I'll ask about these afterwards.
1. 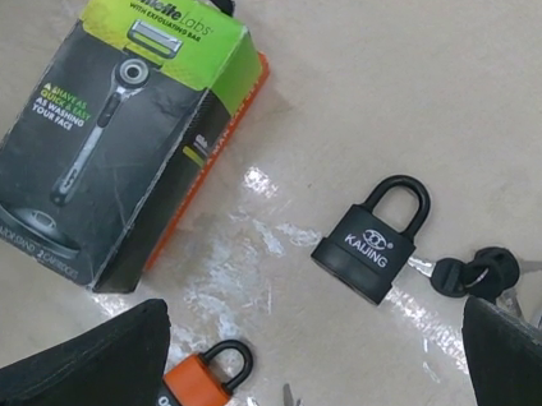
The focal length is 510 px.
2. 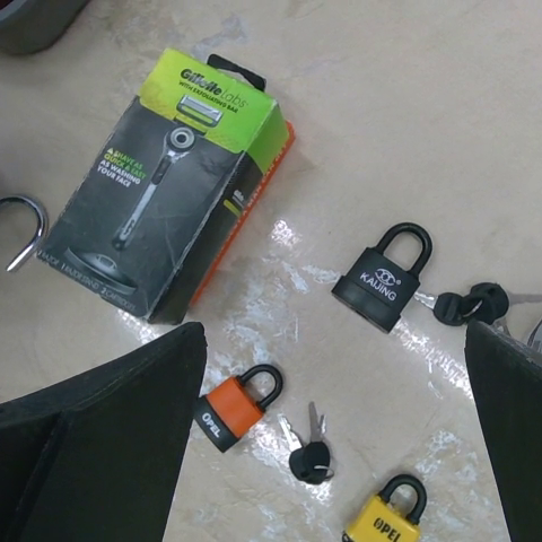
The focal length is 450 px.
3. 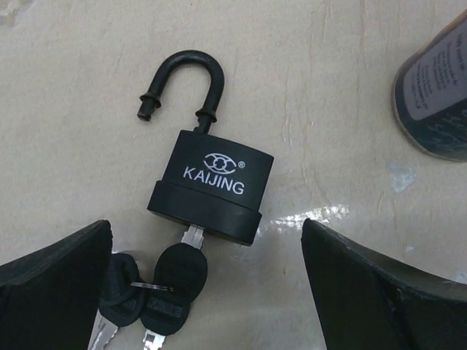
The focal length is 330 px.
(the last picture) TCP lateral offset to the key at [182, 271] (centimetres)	left by 1.2
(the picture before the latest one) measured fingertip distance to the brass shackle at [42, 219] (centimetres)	36.4
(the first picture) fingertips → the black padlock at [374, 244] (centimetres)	19.0
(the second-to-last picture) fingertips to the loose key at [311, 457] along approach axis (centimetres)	3.1
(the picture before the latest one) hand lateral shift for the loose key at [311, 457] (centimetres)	left by 2.0
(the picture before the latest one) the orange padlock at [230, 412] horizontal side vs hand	left
